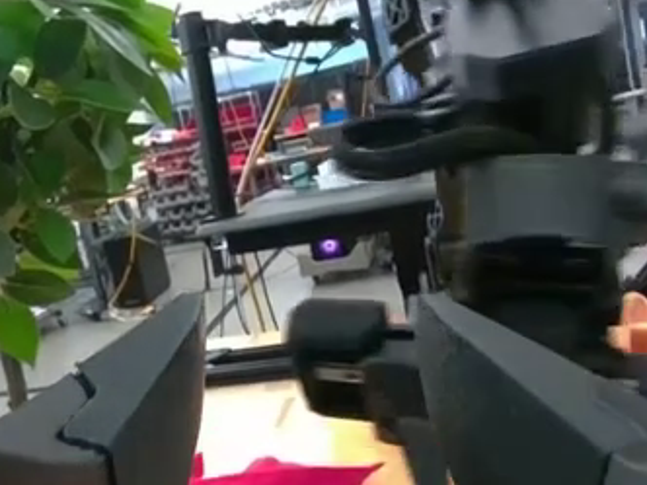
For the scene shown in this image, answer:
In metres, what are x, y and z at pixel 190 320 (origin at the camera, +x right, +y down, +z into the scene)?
(-0.020, 0.011, 0.091)

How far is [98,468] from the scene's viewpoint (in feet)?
0.181

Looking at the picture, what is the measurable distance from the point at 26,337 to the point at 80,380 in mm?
244

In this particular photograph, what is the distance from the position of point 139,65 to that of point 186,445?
19.1cm

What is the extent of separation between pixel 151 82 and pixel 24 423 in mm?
217

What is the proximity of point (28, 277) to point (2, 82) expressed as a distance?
3.37 inches

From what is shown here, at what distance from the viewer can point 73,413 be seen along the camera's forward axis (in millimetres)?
63

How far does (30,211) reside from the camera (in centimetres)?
25.9

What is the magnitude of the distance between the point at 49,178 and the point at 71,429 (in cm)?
22.6

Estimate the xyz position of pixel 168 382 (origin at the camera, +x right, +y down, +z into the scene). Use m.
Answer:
(-0.019, 0.017, 0.076)

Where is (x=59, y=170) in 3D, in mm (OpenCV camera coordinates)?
(-114, -31, 261)

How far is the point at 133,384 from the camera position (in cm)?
7.0

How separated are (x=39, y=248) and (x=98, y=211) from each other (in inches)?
1.20

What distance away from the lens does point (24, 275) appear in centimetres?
26.5

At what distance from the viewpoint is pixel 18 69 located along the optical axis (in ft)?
0.772

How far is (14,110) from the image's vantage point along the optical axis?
0.225 metres

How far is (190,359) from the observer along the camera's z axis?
0.087 m

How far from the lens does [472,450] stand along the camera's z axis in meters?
0.089
